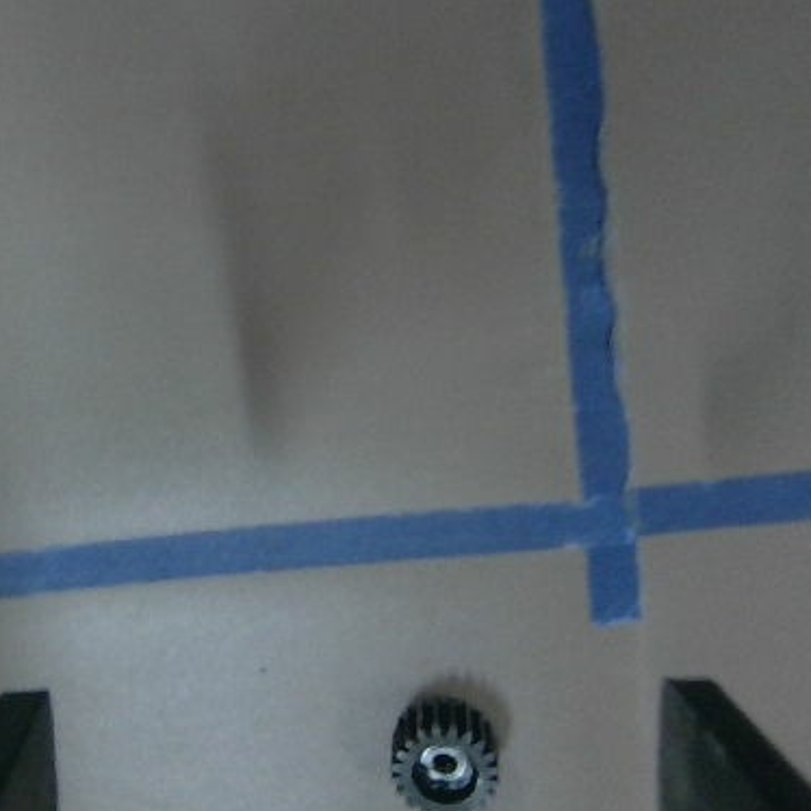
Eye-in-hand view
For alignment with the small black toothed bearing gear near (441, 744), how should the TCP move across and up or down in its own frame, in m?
right: 0.022, down: 0.030
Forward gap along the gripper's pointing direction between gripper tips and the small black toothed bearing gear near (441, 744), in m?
0.044
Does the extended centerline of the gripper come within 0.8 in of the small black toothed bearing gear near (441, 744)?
No.
